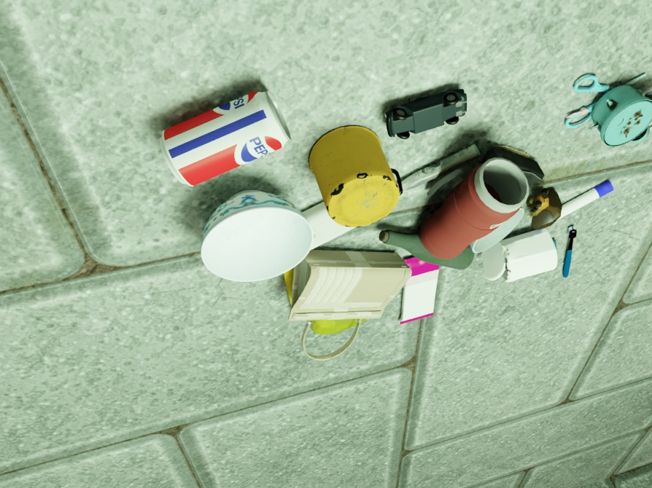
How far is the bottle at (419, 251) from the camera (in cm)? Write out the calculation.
Opposite edges: (379, 237), (473, 258)
Physical size across the line of sight ~ 15.6 cm
Size in the image = sqrt((473 - 379)**2 + (258 - 237)**2) = 96 px
Focal length ~ 670 px
Distance from the camera = focal length * physical size / size in the image = 670 * 15.6 / 96 = 108.9 cm
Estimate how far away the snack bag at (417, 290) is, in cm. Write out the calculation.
Opposite edges: (414, 257), (409, 322)
Physical size across the line of sight ~ 11.8 cm
Size in the image = sqrt((414 - 409)**2 + (322 - 257)**2) = 65 px
Distance from the camera = focal length * physical size / size in the image = 670 * 11.8 / 65 = 121.6 cm
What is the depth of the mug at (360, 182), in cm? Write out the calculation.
Opposite edges: (337, 127), (375, 222)
Physical size across the line of sight ~ 13.4 cm
Size in the image = sqrt((375 - 337)**2 + (222 - 127)**2) = 102 px
Distance from the camera = focal length * physical size / size in the image = 670 * 13.4 / 102 = 88.0 cm
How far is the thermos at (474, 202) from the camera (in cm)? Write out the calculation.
Opposite edges: (428, 252), (520, 168)
Physical size across the line of sight ~ 18.1 cm
Size in the image = sqrt((520 - 428)**2 + (252 - 168)**2) = 125 px
Distance from the camera = focal length * physical size / size in the image = 670 * 18.1 / 125 = 97.0 cm
